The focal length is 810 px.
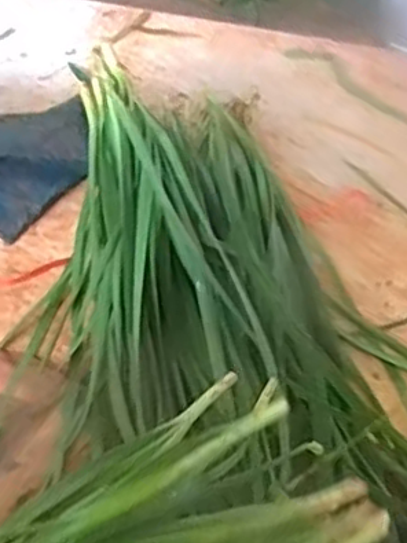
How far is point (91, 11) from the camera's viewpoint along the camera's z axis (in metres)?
0.837

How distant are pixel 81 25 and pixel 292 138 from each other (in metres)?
0.251

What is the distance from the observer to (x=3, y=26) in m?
0.823

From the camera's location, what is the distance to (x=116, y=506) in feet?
1.054

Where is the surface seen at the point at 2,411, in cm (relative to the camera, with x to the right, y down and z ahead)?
(-14.8, 10.3, 57.9)

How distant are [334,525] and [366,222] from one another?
39.3 centimetres

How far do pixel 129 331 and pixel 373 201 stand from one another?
0.258 m

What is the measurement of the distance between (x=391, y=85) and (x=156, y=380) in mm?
409

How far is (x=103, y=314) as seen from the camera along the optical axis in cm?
55.2

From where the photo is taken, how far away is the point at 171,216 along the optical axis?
1.854 feet

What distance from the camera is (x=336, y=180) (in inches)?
28.07

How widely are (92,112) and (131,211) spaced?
120 mm

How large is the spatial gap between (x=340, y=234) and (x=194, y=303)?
0.184 m

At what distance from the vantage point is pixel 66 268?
626mm

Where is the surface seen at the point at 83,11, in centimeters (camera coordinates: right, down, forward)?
(-12.3, -26.2, 83.7)

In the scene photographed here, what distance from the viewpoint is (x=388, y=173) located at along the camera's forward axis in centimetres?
71.3

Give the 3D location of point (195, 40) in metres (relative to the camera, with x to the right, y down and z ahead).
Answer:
(-0.009, -0.225, 0.813)

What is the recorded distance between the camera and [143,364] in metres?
0.523
